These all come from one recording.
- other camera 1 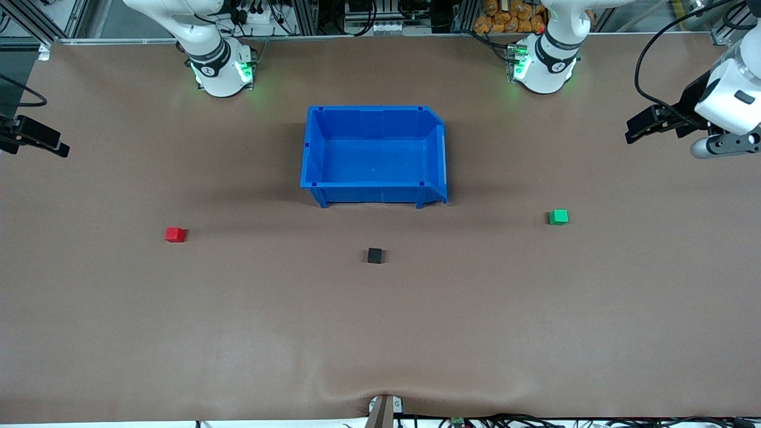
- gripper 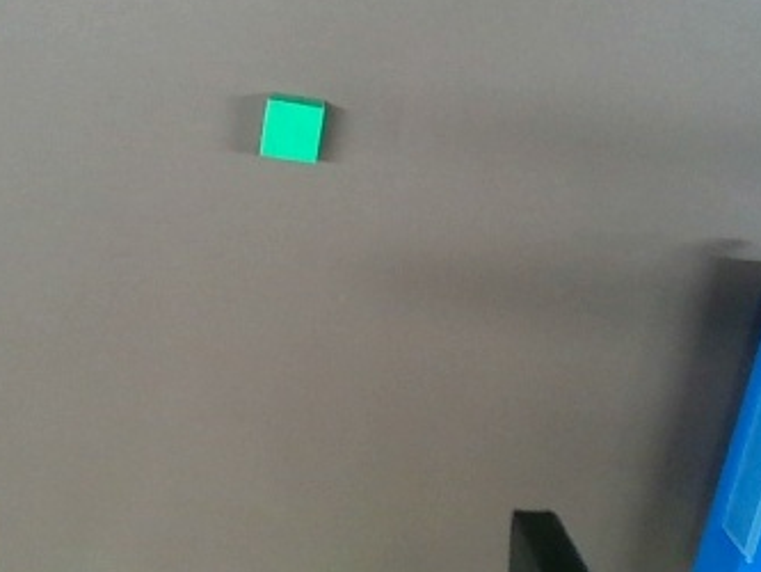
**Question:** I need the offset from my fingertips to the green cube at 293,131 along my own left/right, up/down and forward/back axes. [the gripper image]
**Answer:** right 0.2 centimetres, up 9.1 centimetres and forward 37.1 centimetres

